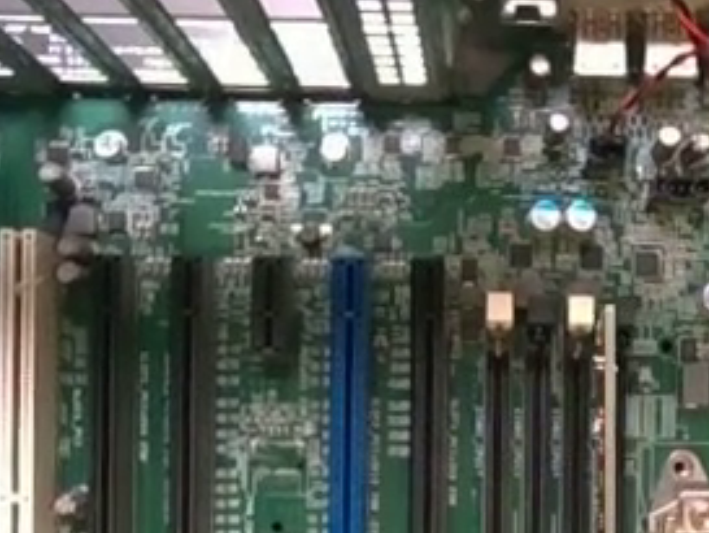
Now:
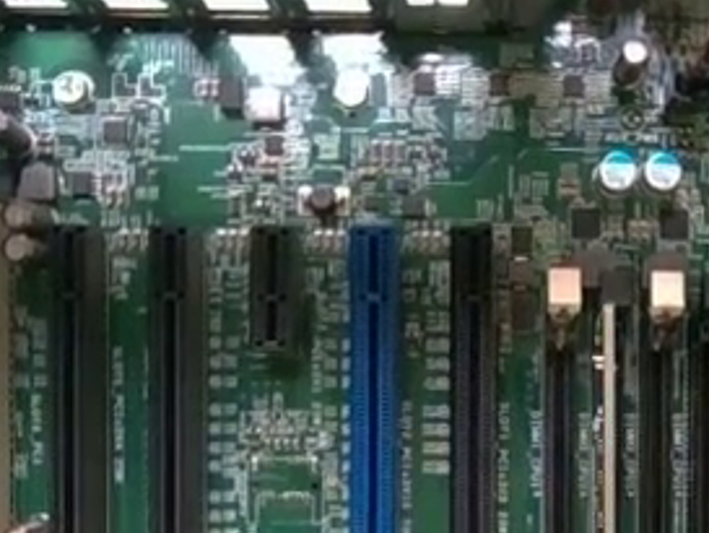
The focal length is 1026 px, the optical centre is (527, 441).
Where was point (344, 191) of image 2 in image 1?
[327, 228]
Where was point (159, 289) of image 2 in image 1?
[179, 307]
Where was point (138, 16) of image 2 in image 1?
[163, 88]
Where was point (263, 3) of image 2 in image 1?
[263, 79]
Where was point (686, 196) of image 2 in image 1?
[602, 235]
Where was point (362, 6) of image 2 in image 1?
[342, 82]
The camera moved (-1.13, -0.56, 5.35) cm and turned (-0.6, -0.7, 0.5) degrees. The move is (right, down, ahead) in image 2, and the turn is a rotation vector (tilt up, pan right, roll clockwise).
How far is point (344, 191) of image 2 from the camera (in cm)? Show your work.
Match in image 1: (327, 228)
Lens distortion: small
Without the rotation = (327, 228) rotated by (0.6, 0.7, -0.5) degrees = (338, 219)
Shift in y = 219 - 191 = 28 px
Pixels from centre = 219 - 441 = -222 px
Depth = (focal length * move down - pixels from centre * move ahead) / shift = (1026 * (-0.56) - (-222) * 5.35) / 28 = (-574.56 - (-1187.7)) / 28 = 613.14 / 28 = 21.9 cm
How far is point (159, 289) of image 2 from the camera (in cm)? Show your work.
Match in image 1: (179, 307)
Lens distortion: small
Without the rotation = (179, 307) rotated by (0.6, 0.7, -0.5) degrees = (191, 300)
Shift in x = 191 - 159 = 32 px
Pixels from centre = 191 - 527 = -336 px
Depth = (focal length * move right - pixels from centre * move ahead) / shift = (1026 * (-1.13) - (-336) * 5.35) / 32 = (-1159.38 - (-1797.6)) / 32 = 638.22 / 32 = 19.9 cm
